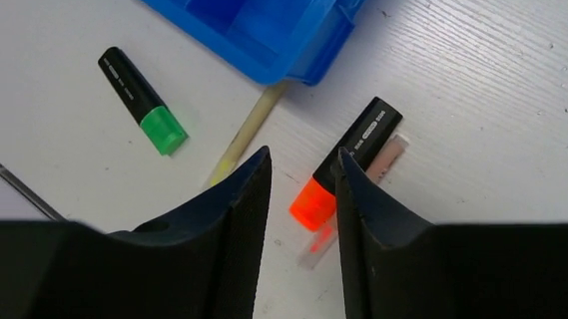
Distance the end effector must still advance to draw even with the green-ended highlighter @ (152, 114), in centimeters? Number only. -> 11.6
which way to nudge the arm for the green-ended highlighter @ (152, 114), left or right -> left
